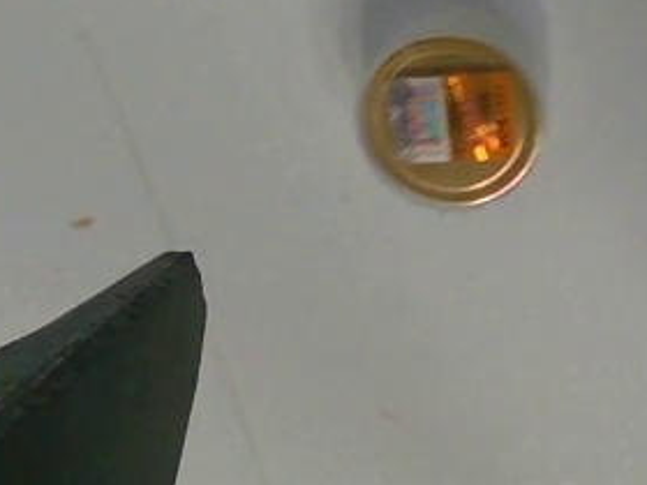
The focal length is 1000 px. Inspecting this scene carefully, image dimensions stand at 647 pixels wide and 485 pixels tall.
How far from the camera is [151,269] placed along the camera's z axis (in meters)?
0.138

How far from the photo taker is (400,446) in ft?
0.840

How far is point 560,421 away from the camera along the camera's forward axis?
0.240m

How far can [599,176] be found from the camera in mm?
209

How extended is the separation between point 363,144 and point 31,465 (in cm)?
12.6

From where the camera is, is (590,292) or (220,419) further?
(220,419)

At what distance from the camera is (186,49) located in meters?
0.222

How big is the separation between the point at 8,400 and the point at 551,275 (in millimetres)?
152

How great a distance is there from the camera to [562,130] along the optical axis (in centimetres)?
20.7

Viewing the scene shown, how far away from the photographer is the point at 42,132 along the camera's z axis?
24.2cm

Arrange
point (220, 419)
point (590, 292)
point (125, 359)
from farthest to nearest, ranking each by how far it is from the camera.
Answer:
1. point (220, 419)
2. point (590, 292)
3. point (125, 359)

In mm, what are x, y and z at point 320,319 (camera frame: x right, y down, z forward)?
(0, 18, 245)

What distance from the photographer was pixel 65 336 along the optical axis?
0.368ft

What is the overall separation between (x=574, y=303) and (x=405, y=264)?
40mm

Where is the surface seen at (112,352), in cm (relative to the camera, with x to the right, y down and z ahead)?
(-2.3, 1.2, 11.4)

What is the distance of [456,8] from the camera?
0.660 ft

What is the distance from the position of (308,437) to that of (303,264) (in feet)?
0.165

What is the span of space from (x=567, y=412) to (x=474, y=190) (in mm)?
68

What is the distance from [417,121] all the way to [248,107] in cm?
4.3

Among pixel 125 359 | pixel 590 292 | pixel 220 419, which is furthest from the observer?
pixel 220 419

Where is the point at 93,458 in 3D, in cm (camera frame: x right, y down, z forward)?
(-2.3, 2.2, 10.9)

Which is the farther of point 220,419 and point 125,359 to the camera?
point 220,419
